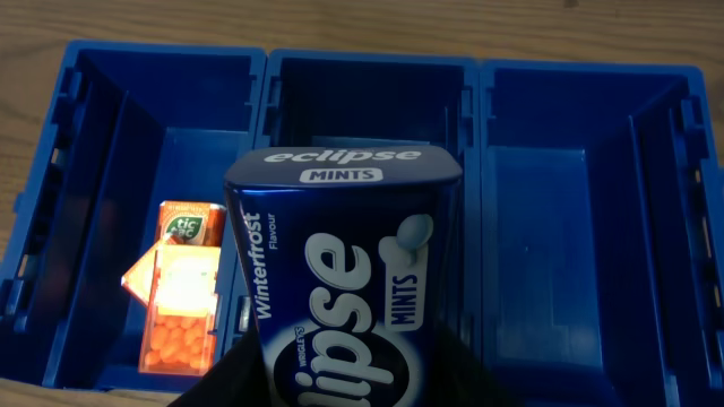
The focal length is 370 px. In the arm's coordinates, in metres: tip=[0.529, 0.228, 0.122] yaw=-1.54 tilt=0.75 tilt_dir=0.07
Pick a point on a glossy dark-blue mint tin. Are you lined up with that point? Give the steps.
Glossy dark-blue mint tin: at (338, 305)
Spot straight below the gripper: (361, 320)
Error right in the picture ≈ -0.002 m
Error up in the picture ≈ 0.004 m
Picture right, in the arm's axes = (cos(yaw), sin(yaw)) = (cos(-1.54), sin(-1.54)) = (0.031, -1.000)
Picture up, in the arm's axes = (-sin(yaw), cos(yaw)) = (1.000, 0.031)
Move = error right × picture right + error up × picture up = -0.002 × (0.031, -1.000) + 0.004 × (1.000, 0.031) = (0.004, 0.002) m
New position = tip + move = (0.529, 0.228) + (0.004, 0.002) = (0.533, 0.230) m
Distance to move = √(0.004² + 0.002²) = 0.004 m
Lined up (within 0.02 m)? 0.004 < 0.02, so yes
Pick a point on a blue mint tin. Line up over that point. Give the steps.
Blue mint tin: at (344, 282)
Spot straight below the gripper: (361, 320)
Error right in the picture ≈ -0.001 m
Error up in the picture ≈ 0.008 m
Picture right, in the arm's axes = (cos(yaw), sin(yaw)) = (cos(-1.54), sin(-1.54)) = (0.031, -1.000)
Picture up, in the arm's axes = (-sin(yaw), cos(yaw)) = (1.000, 0.031)
Move = error right × picture right + error up × picture up = -0.001 × (0.031, -1.000) + 0.008 × (1.000, 0.031) = (0.008, 0.001) m
New position = tip + move = (0.529, 0.228) + (0.008, 0.001) = (0.537, 0.229) m
Distance to move = √(0.008² + 0.001²) = 0.008 m
Lined up to begin with (within 0.02 m)? 0.008 < 0.02, so yes
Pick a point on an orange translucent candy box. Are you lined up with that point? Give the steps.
Orange translucent candy box: at (180, 305)
Spot straight below the gripper: (361, 320)
Error right in the picture ≈ -0.093 m
Error up in the picture ≈ 0.001 m
Picture right, in the arm's axes = (cos(yaw), sin(yaw)) = (cos(-1.54), sin(-1.54)) = (0.031, -1.000)
Picture up, in the arm's axes = (-sin(yaw), cos(yaw)) = (1.000, 0.031)
Move = error right × picture right + error up × picture up = -0.093 × (0.031, -1.000) + 0.001 × (1.000, 0.031) = (-0.002, 0.093) m
New position = tip + move = (0.529, 0.228) + (-0.002, 0.093) = (0.527, 0.321) m
Distance to move = √((-0.002)² + 0.093²) = 0.093 m
Lined up (within 0.02 m)? 0.093 ≥ 0.02, so no
